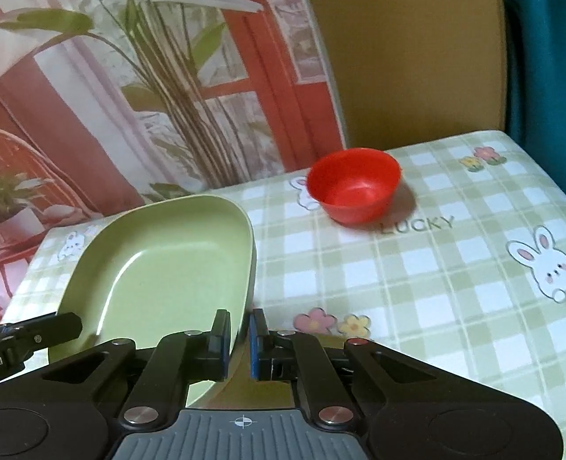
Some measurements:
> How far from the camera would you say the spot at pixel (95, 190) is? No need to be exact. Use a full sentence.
The camera sees the spot at pixel (95, 190) at a depth of 57 cm.
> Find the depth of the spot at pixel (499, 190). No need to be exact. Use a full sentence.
From the viewpoint of this photo, the spot at pixel (499, 190) is 37 cm away.
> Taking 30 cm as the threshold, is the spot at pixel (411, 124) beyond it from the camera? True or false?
true
